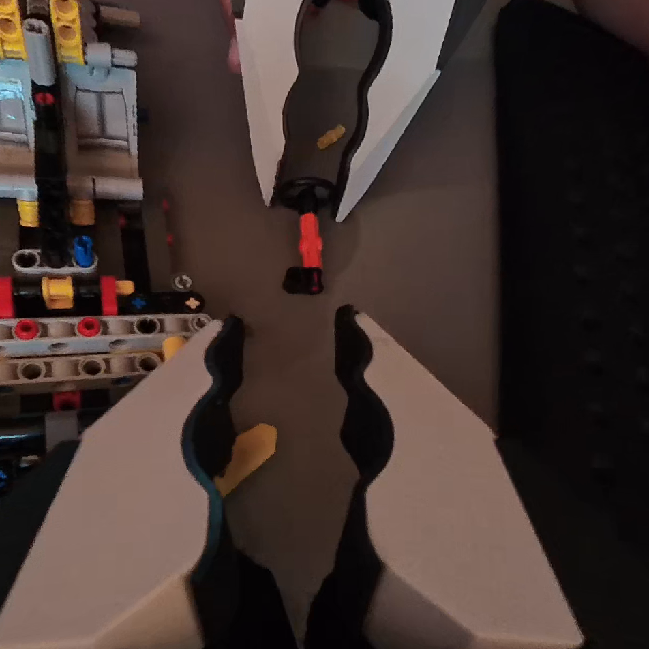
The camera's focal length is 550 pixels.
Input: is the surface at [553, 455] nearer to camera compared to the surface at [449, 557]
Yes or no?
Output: No.
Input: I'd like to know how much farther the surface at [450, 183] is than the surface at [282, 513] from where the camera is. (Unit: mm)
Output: About 110 millimetres.
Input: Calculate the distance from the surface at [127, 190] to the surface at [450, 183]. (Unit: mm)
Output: About 158 millimetres.
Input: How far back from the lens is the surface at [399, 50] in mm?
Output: About 204 millimetres.
